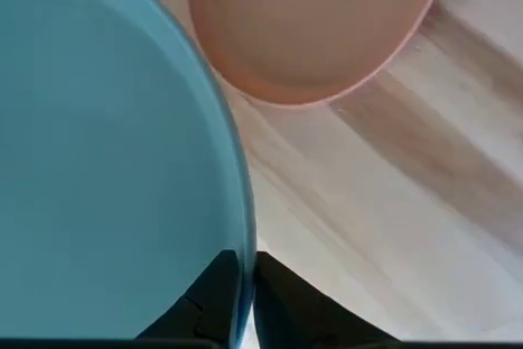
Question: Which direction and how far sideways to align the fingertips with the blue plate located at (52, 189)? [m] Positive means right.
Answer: -0.074

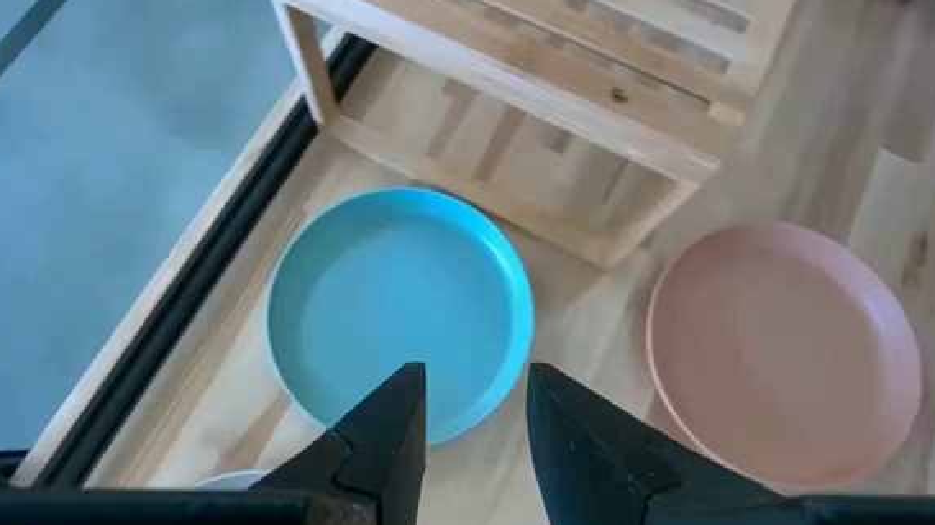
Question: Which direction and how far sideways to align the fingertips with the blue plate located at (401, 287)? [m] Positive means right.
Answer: -0.036

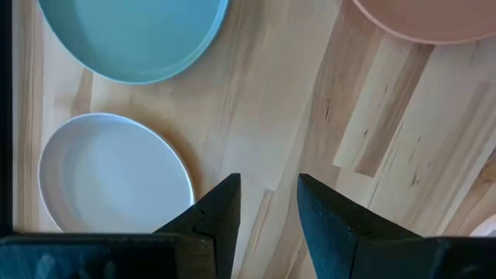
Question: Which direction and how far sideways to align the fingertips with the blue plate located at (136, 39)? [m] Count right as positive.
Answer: -0.123

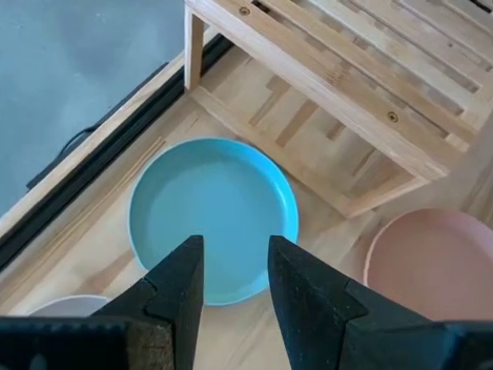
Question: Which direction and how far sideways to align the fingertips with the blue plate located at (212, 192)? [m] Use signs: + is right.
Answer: -0.007

